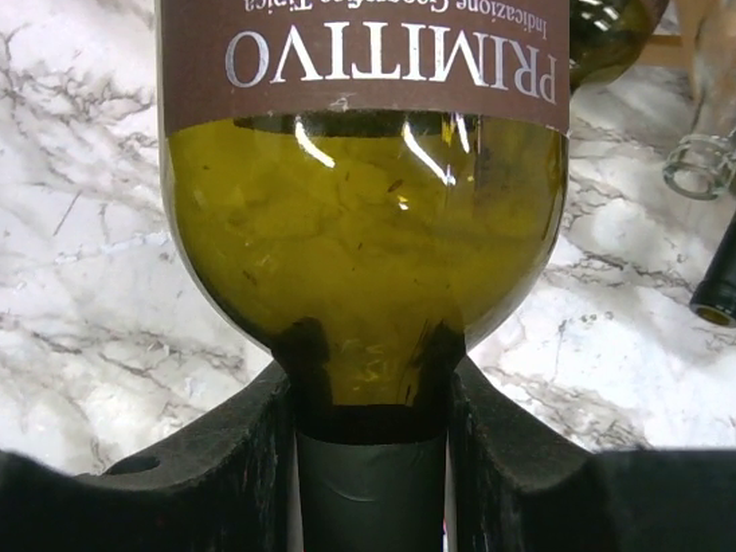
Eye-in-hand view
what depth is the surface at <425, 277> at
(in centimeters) 9.9 cm
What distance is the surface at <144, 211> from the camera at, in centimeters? 37.6 cm
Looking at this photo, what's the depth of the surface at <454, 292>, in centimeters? 10.2 cm
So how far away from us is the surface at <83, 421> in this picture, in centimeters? 35.8 cm
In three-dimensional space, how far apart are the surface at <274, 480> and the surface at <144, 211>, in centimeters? 31.5 cm
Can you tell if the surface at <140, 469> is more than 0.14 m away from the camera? no
